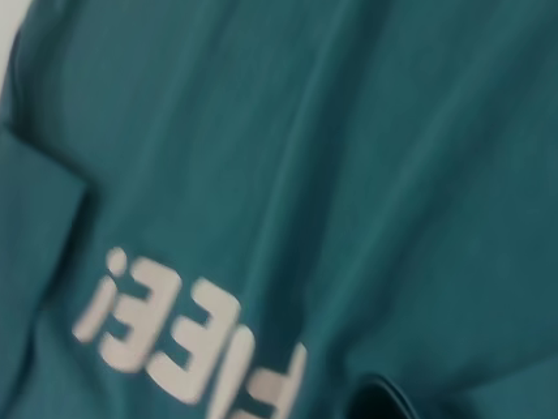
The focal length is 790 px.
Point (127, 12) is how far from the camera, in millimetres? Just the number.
494

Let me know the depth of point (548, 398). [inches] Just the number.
10.5

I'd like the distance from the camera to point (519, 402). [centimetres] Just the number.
27.3

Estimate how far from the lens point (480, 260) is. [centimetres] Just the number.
29.8

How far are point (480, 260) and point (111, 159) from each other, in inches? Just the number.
9.4

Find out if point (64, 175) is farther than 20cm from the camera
yes

